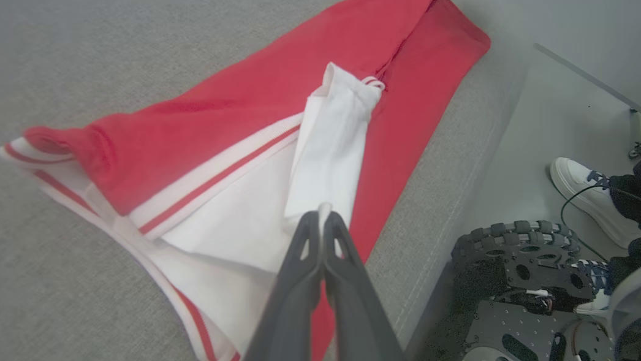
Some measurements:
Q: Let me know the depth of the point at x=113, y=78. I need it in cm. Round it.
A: 20
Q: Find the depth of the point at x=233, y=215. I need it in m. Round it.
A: 0.15
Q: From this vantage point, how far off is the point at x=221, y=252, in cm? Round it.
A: 14
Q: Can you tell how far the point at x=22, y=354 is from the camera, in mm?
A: 124
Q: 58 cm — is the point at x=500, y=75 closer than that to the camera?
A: Yes
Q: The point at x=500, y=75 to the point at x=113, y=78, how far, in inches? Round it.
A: 15
